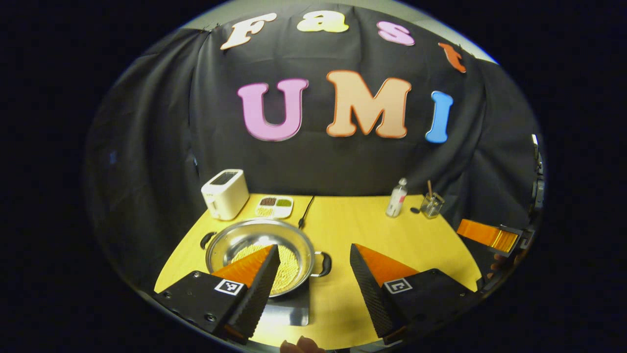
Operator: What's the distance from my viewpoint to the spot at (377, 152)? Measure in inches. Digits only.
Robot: 24.1
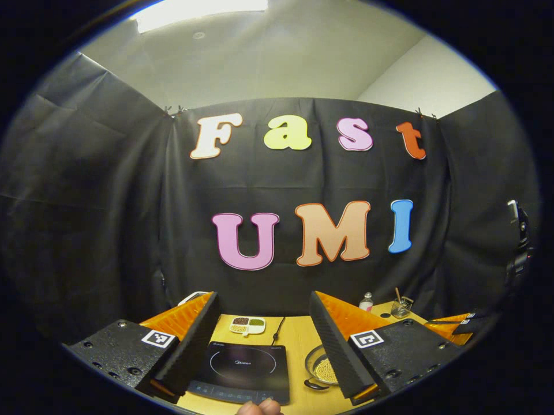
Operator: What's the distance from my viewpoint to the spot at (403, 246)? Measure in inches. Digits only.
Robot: 28.7
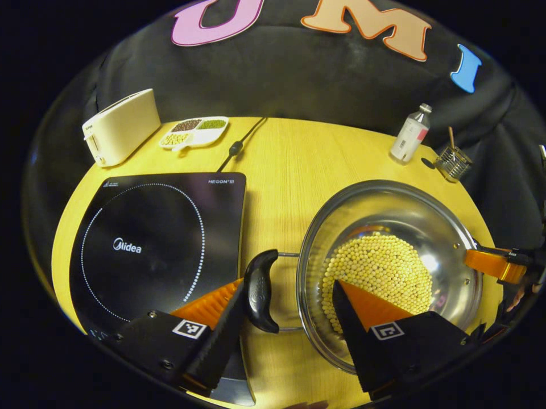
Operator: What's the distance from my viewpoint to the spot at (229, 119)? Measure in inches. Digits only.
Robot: 17.4
